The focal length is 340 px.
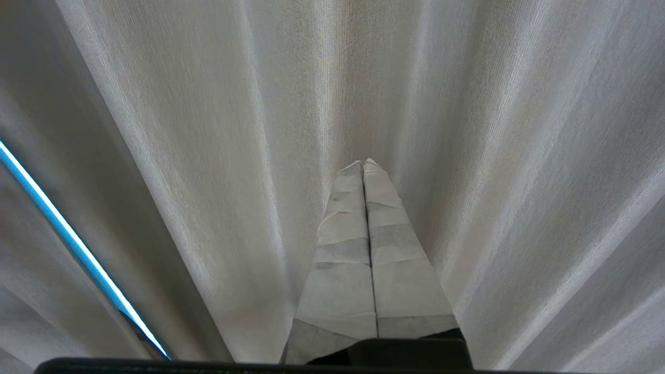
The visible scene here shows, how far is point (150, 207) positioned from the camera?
48.4 cm

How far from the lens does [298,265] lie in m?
0.580

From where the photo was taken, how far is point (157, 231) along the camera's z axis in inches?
20.15
